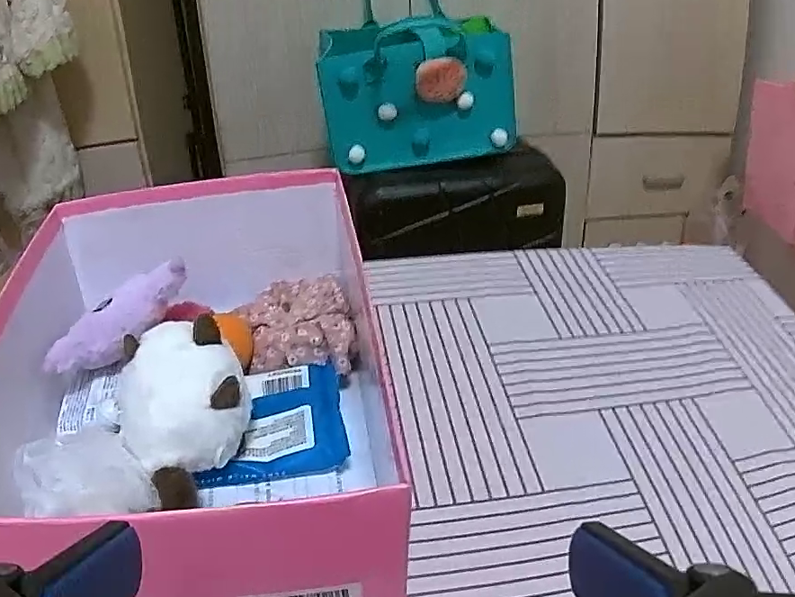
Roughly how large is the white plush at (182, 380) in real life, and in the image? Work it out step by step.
Physical span ≈ 7.7 cm
Edge pixels: (179, 322), (187, 469)
Apparent span = √((187 - 179)² + (469 - 322)²) = 147 px
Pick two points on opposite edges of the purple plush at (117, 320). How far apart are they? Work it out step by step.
Physical span ≈ 10.1 cm
Edge pixels: (64, 373), (181, 259)
Apparent span = √((181 - 64)² + (373 - 259)²) = 163 px
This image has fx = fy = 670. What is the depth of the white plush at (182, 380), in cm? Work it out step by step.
Depth = focal length × physical span / apparent span = 670 × 7.7 / 147 = 35.1 cm
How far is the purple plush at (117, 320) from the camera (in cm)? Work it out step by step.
Depth = focal length × physical span / apparent span = 670 × 10.1 / 163 = 41.5 cm
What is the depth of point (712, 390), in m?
0.413
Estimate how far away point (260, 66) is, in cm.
105.2
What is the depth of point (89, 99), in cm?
116.1
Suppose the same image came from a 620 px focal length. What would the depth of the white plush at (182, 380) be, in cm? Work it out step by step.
Depth = focal length × physical span / apparent span = 620 × 7.7 / 147 = 32.5 cm
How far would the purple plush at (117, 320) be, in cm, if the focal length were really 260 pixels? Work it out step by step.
Depth = focal length × physical span / apparent span = 260 × 10.1 / 163 = 16.1 cm
